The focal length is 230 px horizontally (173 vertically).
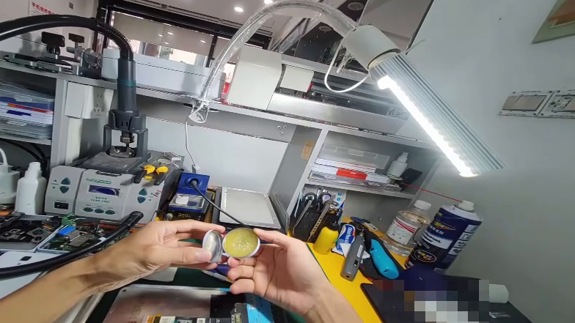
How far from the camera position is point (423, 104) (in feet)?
0.74

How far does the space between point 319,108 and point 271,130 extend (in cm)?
21.4

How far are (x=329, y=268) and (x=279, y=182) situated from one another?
304 mm

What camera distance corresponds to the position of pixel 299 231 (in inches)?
21.96

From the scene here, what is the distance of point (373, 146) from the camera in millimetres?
686

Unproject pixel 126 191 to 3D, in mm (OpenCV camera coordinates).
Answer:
(-295, 73, 396)

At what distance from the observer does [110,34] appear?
29.2 centimetres

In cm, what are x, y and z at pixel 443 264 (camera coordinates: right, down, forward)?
(30.3, 26.8, 54.0)

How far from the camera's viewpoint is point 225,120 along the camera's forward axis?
625 millimetres

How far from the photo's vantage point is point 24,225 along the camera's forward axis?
34.2 cm

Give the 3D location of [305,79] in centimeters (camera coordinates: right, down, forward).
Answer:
(3.5, -22.4, 47.5)

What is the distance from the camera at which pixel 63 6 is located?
2321mm

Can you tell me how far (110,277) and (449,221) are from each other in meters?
0.57

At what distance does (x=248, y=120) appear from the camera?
0.64 metres

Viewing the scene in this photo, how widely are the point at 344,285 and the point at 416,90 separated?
44.6 centimetres

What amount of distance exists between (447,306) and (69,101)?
2.885 ft

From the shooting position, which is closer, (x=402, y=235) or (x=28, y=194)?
(x=28, y=194)

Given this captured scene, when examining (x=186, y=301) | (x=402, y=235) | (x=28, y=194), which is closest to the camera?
(x=186, y=301)

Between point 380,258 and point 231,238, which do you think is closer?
point 231,238

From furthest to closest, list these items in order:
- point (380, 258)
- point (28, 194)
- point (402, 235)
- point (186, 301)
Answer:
point (402, 235), point (380, 258), point (28, 194), point (186, 301)

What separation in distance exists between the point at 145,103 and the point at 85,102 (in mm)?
201

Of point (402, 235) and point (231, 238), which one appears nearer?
point (231, 238)

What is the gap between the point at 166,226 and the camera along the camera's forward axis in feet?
0.89
